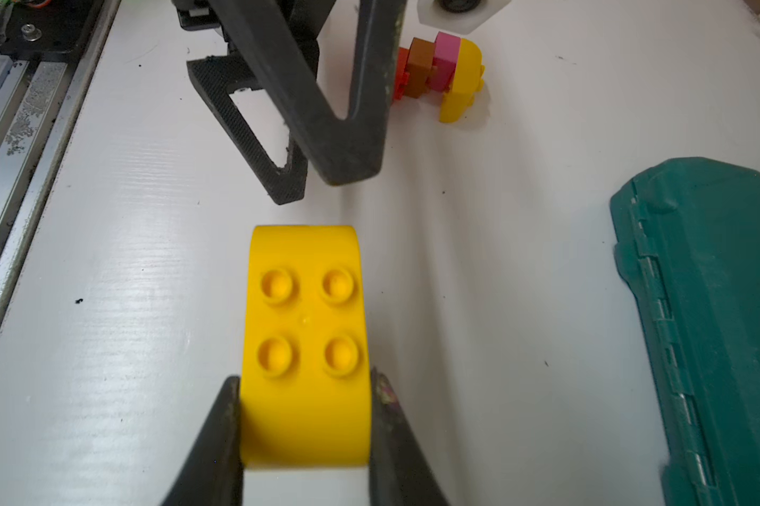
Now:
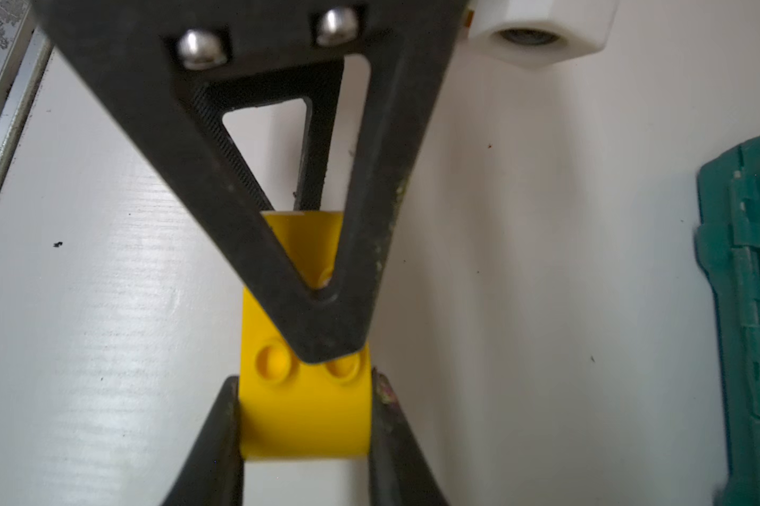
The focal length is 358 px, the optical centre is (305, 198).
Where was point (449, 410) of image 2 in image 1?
[431, 418]
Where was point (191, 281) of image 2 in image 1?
[199, 324]
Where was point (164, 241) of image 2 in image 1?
[174, 290]
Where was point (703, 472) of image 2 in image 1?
[650, 454]
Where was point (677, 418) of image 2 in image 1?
[622, 408]
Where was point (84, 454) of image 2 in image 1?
[107, 492]
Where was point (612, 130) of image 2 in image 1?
[539, 173]
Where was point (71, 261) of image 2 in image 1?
[90, 314]
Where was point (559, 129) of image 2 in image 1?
[497, 175]
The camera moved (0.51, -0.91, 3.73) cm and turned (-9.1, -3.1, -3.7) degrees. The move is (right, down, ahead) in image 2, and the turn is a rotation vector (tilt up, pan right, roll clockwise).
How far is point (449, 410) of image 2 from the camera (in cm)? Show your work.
Same point in image 1: (431, 418)
Lens distortion: small, but non-square pixels can throw off triangulation
Estimated depth: about 17.1 cm
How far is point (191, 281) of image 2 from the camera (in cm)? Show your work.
Same point in image 1: (199, 324)
Lens distortion: small, but non-square pixels can throw off triangulation
Estimated depth: about 18.3 cm
